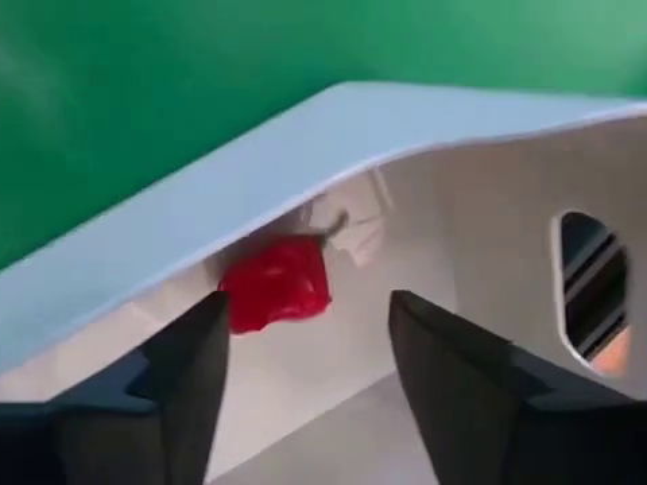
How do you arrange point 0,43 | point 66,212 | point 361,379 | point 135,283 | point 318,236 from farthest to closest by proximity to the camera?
point 361,379
point 318,236
point 66,212
point 0,43
point 135,283

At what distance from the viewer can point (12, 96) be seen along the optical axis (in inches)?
4.14

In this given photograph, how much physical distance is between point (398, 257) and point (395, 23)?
0.268 ft

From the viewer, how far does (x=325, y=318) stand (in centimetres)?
17.2

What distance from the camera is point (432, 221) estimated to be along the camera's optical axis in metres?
0.17

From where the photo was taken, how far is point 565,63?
0.17m

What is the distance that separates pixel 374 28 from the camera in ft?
0.45

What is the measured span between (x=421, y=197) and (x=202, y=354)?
113 mm

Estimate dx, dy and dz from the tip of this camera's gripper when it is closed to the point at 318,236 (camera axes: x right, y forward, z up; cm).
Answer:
(-0.2, 4.5, 2.1)

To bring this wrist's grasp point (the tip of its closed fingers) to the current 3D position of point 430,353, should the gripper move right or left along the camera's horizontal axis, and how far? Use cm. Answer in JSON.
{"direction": "right", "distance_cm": 2.0}

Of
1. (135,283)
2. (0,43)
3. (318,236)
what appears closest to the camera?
(135,283)

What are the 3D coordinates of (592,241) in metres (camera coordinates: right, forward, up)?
(0.115, 0.200, 0.000)

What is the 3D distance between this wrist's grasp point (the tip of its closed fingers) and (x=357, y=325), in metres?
0.07

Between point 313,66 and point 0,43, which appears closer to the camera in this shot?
point 0,43

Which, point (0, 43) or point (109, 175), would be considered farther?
point (109, 175)

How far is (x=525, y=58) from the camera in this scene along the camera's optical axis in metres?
0.17

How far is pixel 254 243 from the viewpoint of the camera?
0.476ft

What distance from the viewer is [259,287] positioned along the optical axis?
13.5 cm

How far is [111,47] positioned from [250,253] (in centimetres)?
7.2

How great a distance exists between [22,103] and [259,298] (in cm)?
8.4

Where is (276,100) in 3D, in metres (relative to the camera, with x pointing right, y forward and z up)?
(-0.014, 0.134, 0.043)

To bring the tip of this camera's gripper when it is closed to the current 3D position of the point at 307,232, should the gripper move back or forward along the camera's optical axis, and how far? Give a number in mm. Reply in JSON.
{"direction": "forward", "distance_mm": 42}

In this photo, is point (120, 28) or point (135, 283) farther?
point (120, 28)

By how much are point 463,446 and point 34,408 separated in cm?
6.8

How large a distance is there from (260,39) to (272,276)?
6.9 cm

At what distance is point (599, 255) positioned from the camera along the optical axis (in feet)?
0.67

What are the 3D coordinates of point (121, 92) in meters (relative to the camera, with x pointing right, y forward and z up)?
(-0.055, 0.115, 0.041)
